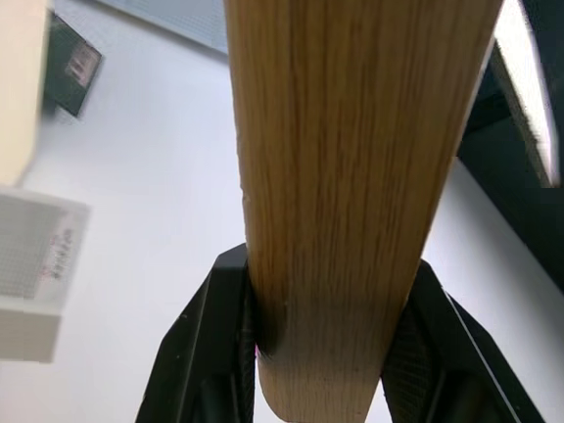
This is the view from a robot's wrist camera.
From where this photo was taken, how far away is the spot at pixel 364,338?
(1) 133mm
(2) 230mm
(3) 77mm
(3) 77mm
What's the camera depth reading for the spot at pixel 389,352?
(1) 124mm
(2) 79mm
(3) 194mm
(2) 79mm
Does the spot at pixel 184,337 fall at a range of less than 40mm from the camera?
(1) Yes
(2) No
(2) No
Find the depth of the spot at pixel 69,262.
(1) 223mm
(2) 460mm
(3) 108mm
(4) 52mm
(2) 460mm
